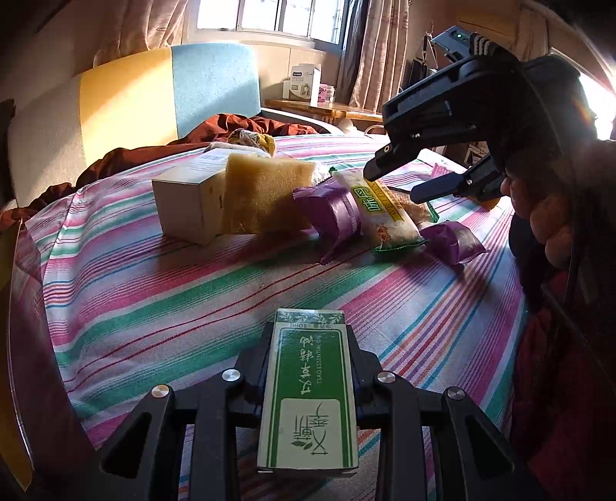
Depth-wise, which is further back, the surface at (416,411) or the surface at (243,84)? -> surface at (243,84)
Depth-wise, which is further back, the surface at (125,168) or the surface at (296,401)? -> surface at (125,168)
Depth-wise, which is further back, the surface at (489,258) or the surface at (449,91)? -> surface at (489,258)
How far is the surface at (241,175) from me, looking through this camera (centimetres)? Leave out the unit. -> 14.3
